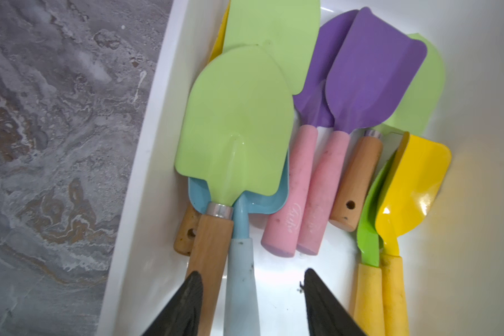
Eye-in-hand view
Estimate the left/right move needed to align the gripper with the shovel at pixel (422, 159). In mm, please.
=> 148 mm to the right
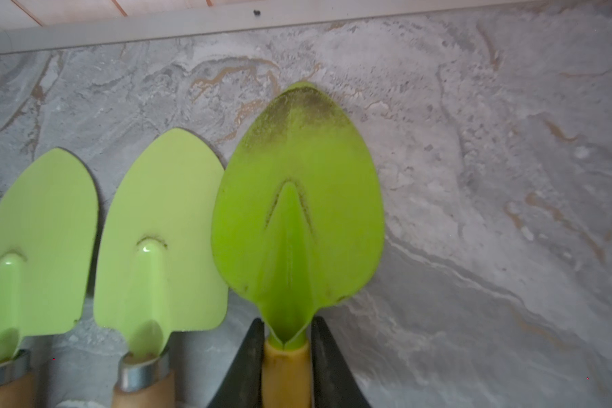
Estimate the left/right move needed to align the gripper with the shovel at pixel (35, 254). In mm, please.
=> 131 mm to the left
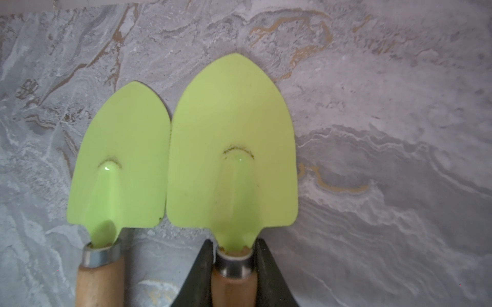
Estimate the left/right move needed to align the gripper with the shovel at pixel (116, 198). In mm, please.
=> 71 mm to the left
